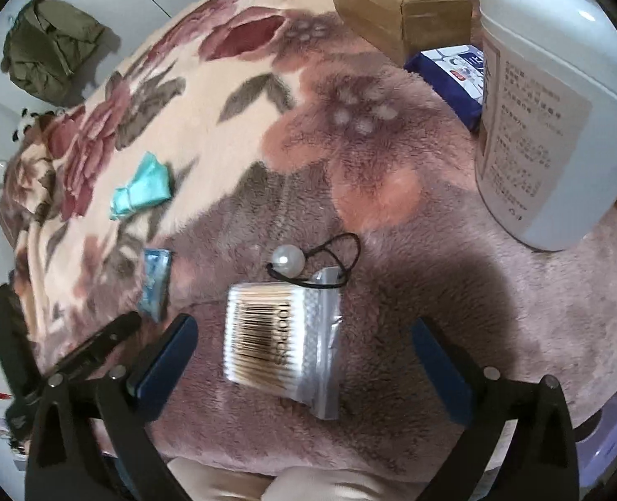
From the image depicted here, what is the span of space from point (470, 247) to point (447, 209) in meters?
0.028

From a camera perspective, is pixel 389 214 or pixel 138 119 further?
pixel 138 119

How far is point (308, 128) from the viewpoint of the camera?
7.64 inches

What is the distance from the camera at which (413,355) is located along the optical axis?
0.129 meters

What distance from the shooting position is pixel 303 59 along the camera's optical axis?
0.229 meters

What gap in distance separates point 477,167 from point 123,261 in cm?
36.7

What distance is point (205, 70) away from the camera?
287 millimetres

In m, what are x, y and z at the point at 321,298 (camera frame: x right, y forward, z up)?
(0.008, 0.150, -0.029)

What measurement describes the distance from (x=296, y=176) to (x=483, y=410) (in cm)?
18.5

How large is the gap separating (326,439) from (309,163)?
0.199m

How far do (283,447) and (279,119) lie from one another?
0.271 metres

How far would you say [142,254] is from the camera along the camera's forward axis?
244 millimetres

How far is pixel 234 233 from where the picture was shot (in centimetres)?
20.9

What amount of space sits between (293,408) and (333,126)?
0.209 meters

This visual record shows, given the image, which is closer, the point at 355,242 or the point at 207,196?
the point at 355,242

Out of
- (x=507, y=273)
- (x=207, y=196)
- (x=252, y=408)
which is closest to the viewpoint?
(x=507, y=273)

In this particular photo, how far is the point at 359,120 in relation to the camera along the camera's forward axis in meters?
0.177

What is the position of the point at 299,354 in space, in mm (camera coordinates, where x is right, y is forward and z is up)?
(-5, 139, -60)

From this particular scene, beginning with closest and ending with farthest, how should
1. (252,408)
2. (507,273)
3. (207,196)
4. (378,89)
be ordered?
(507,273) < (252,408) < (378,89) < (207,196)

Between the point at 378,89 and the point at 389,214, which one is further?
the point at 378,89

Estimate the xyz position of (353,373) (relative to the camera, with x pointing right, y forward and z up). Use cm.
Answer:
(2.7, 13.9, -7.3)

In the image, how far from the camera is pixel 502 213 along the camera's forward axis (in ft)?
0.393

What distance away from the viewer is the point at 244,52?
10.59 inches
